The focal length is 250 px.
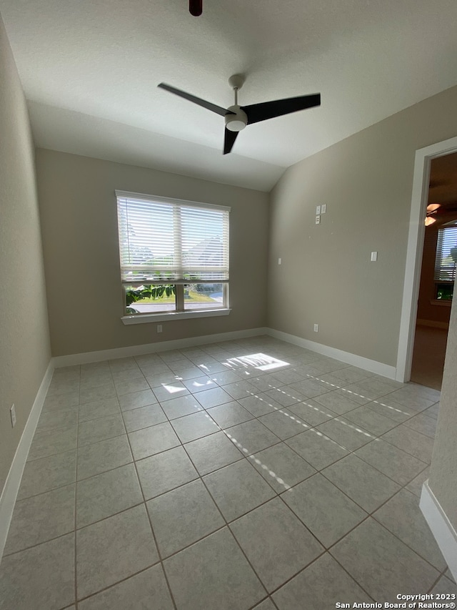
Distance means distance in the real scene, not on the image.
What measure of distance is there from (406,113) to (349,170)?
73 cm

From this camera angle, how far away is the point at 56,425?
2068 mm

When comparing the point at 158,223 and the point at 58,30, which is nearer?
the point at 58,30

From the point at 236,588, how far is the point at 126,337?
124 inches

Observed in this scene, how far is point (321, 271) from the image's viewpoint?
3.73 metres

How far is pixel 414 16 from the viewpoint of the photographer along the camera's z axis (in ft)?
5.63

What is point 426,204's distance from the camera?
104 inches

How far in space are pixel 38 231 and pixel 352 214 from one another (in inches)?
149

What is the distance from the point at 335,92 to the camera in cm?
244

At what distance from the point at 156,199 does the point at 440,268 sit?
6112 millimetres

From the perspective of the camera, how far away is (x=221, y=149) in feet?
11.7

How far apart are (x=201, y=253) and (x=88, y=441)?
2.99 m

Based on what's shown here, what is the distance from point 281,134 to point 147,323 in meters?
3.16

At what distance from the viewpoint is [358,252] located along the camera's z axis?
3209mm

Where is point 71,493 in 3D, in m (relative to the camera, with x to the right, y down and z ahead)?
(-0.90, 1.08, 1.44)

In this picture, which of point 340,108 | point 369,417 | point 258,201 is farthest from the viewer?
point 258,201

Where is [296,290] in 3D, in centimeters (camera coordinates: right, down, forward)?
(114, -24, 420)

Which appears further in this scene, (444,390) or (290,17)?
(290,17)

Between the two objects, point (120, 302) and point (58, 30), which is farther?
point (120, 302)

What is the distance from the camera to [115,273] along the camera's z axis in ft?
11.5

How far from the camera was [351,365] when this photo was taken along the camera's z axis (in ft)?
11.1

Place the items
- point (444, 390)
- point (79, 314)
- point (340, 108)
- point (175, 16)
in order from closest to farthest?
1. point (444, 390)
2. point (175, 16)
3. point (340, 108)
4. point (79, 314)

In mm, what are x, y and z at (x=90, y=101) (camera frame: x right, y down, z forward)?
(-1403, -2066, 2543)
